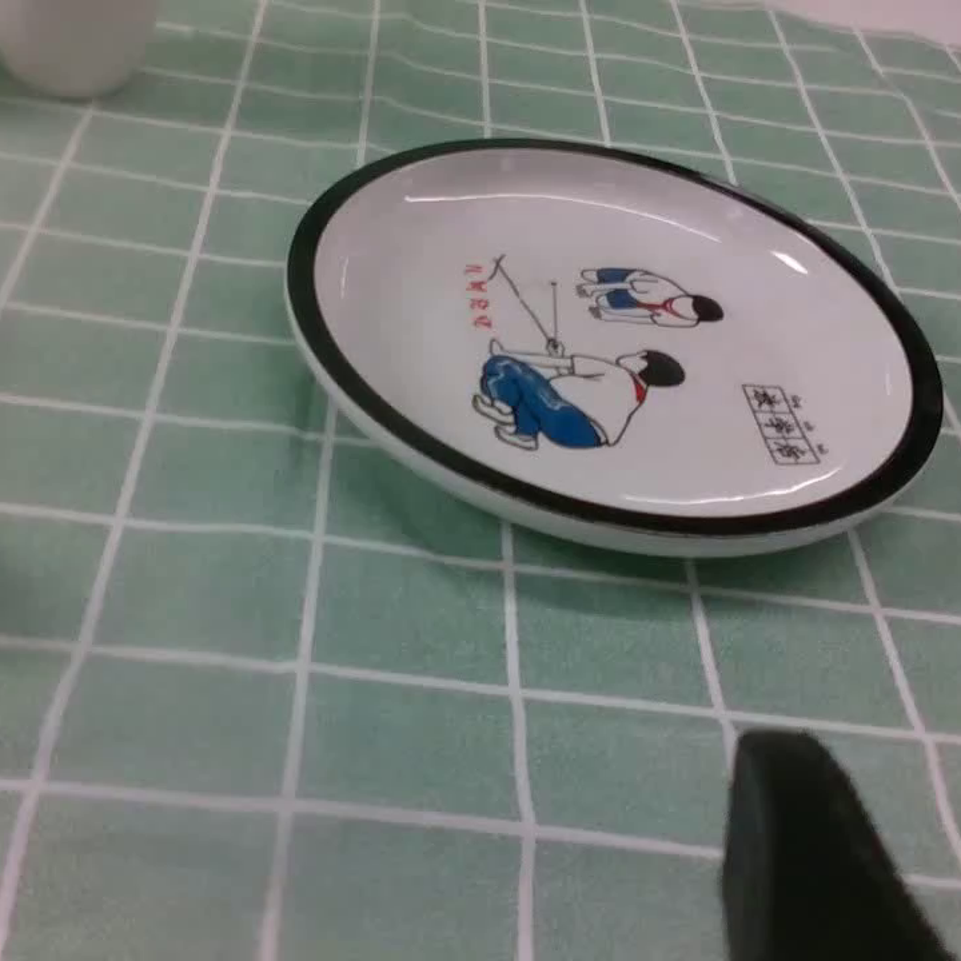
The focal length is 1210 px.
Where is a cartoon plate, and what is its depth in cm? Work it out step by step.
Position in the image: (613, 342)
Opposite edges: (291, 243), (929, 455)
Size in the image = √((929 − 291)² + (455 − 243)²) = 672 px
True size ≈ 18.8 cm
Depth = focal length × true size / size in the image = 1210 × 18.8 / 672 = 33.9 cm
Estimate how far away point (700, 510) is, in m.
0.322
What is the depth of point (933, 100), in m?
0.562
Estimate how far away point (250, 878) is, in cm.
23.4
